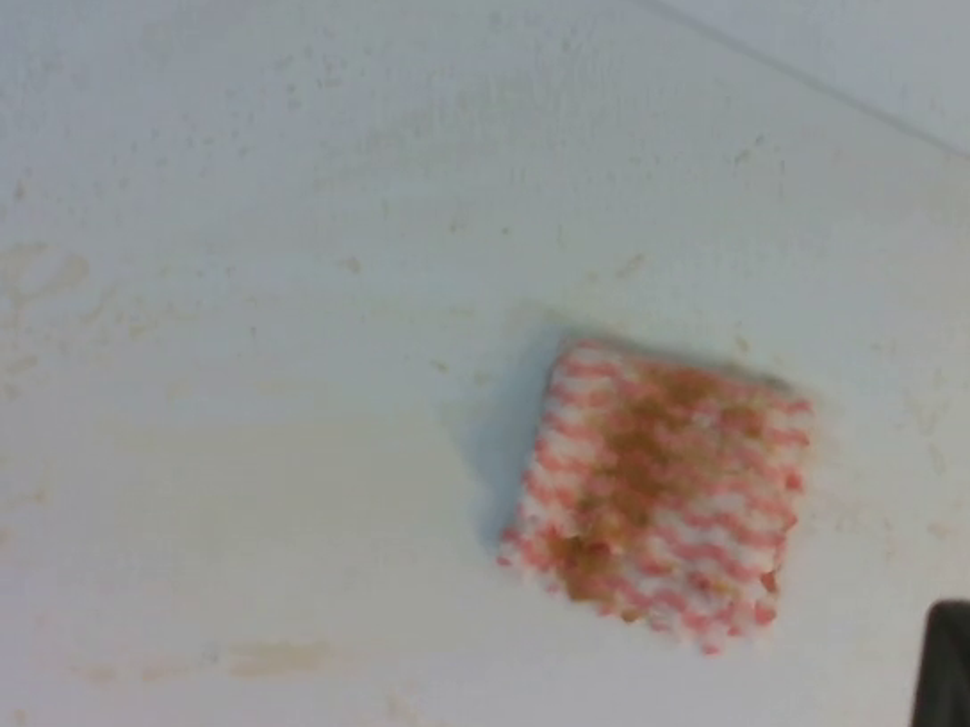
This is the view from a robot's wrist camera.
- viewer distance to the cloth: 0.437 m.
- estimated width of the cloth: 0.110 m.
